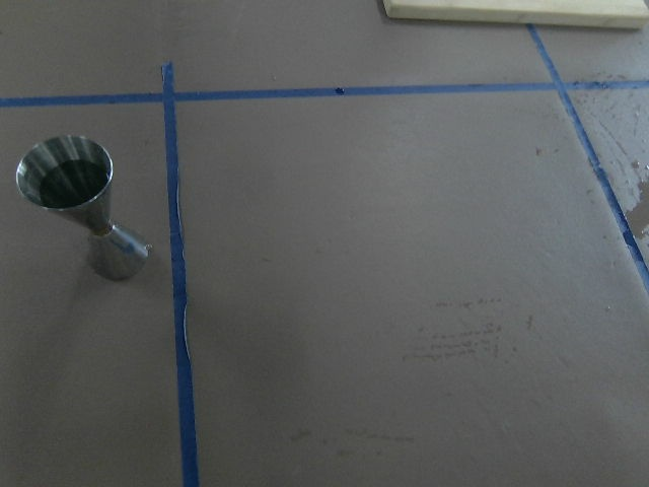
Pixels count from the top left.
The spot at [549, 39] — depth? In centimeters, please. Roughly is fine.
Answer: 53 cm
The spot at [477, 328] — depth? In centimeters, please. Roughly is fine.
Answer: 38 cm
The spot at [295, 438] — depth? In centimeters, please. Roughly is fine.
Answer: 32 cm
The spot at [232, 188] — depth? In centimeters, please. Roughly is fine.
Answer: 39 cm
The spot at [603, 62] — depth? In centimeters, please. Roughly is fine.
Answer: 53 cm
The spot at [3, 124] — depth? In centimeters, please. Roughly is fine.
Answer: 39 cm
